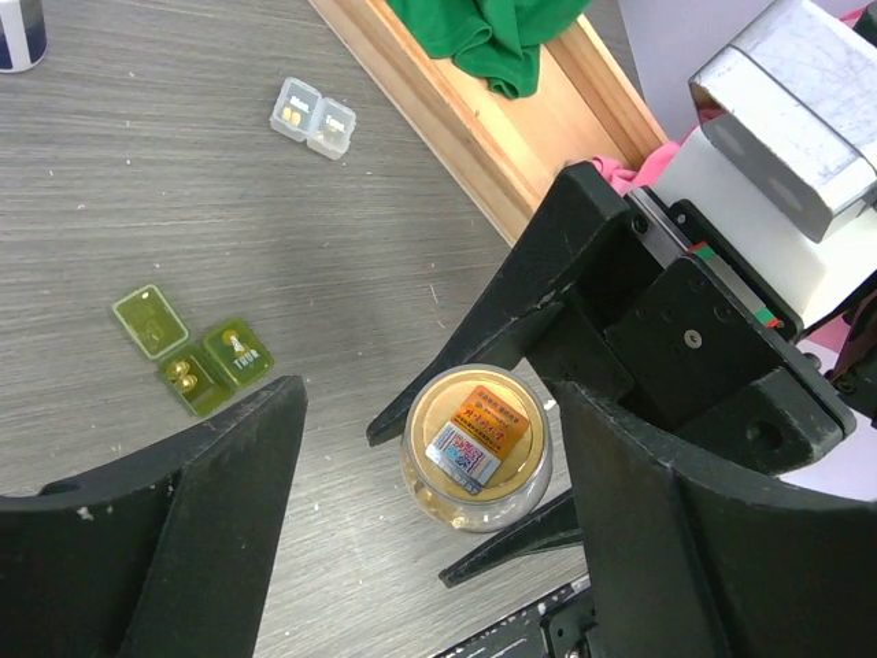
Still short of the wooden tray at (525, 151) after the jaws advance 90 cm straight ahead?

no

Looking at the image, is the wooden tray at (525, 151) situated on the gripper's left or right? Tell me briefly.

Hmm, right.

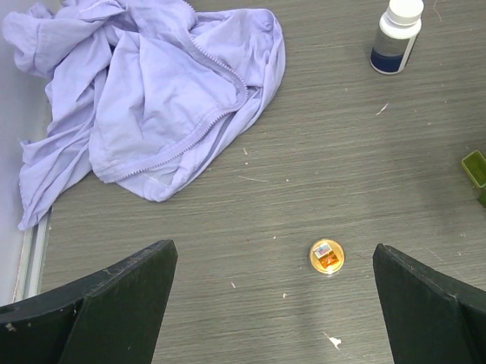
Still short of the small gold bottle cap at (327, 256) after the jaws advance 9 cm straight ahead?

yes

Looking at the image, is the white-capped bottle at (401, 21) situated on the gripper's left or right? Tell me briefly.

Hmm, right.

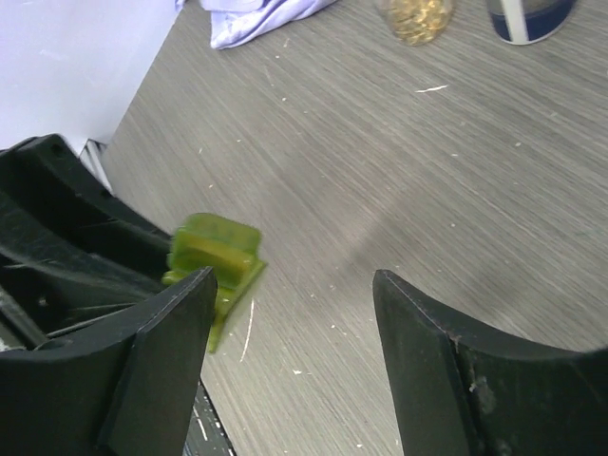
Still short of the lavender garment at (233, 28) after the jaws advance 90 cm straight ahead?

no

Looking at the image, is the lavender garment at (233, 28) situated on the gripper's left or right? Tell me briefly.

Hmm, left.

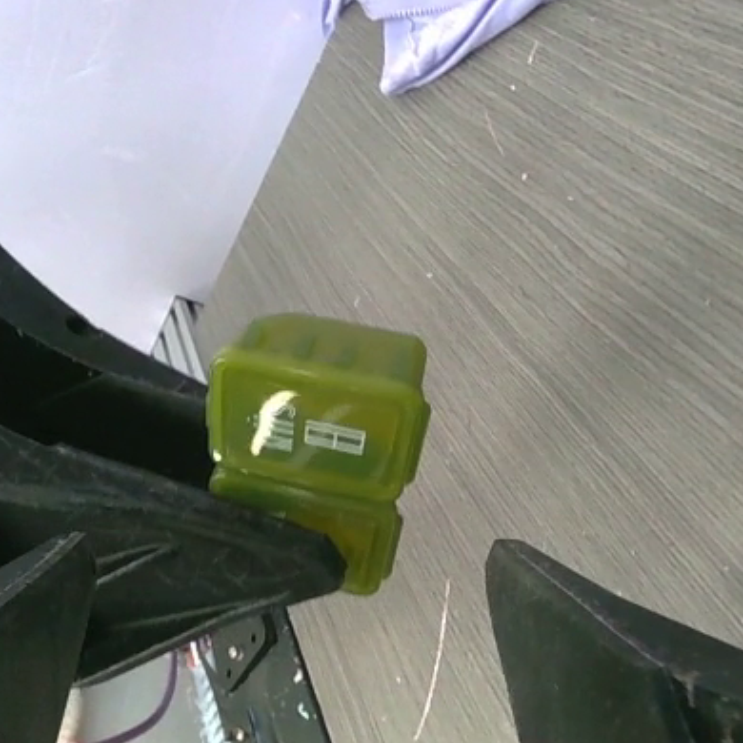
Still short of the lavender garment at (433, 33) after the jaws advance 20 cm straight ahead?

yes

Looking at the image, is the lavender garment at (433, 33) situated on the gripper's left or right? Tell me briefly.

Hmm, right.

